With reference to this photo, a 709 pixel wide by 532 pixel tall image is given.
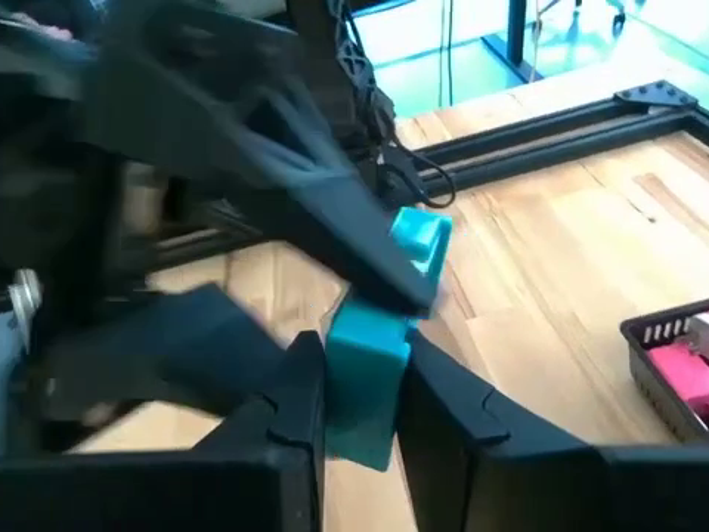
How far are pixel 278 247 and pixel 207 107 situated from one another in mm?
453

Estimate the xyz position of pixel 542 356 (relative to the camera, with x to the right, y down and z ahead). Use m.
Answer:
(0.150, 0.073, 0.392)

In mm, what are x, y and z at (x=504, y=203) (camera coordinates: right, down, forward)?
(160, -67, 527)

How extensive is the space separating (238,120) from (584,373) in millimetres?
354

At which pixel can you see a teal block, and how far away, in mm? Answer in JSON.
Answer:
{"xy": [365, 371], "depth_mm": 88}

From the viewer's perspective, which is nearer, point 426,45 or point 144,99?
point 144,99

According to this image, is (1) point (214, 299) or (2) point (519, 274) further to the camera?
(2) point (519, 274)

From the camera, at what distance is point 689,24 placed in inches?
98.57

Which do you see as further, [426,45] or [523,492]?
[426,45]

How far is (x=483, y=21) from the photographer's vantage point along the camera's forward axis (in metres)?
2.83

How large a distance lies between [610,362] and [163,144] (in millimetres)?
383

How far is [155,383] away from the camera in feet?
0.39

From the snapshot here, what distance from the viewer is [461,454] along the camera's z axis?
0.06 metres

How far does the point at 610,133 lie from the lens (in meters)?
0.56

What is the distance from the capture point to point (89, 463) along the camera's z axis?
0.03 m

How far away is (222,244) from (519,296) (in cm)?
32.1

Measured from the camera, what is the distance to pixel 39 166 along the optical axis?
10.4 cm

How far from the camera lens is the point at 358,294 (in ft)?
0.32
